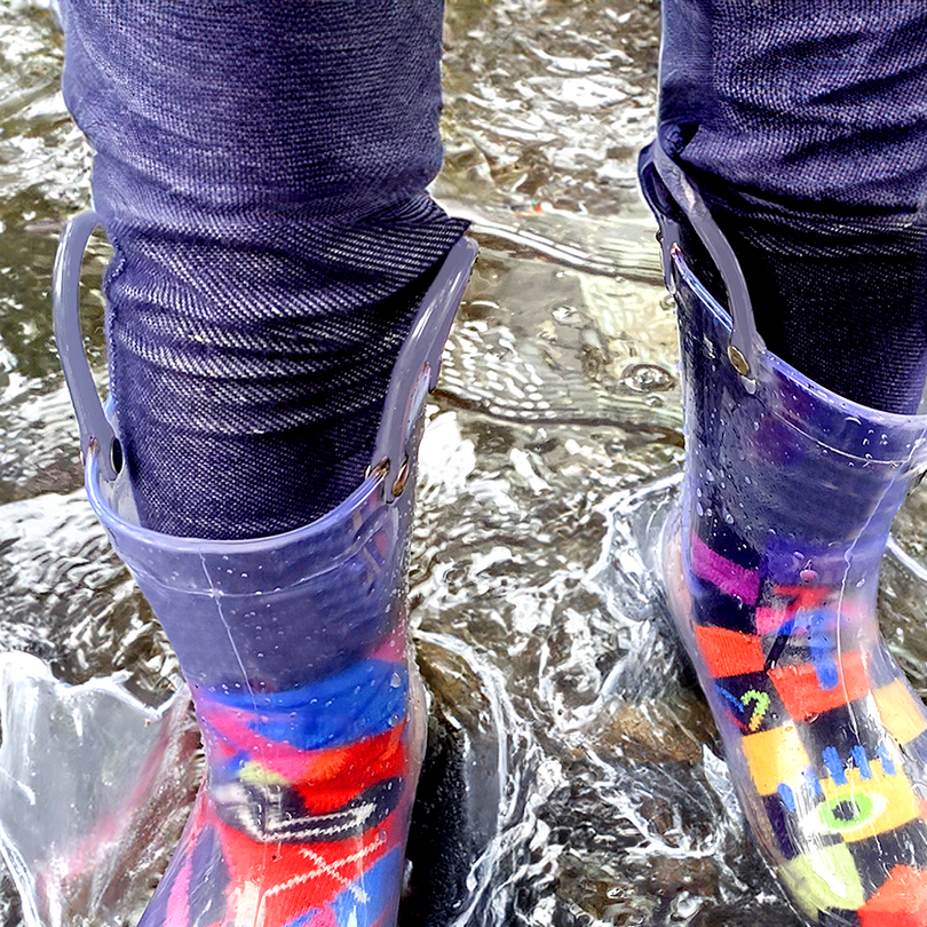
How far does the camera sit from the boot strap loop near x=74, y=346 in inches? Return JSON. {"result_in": 18.4}
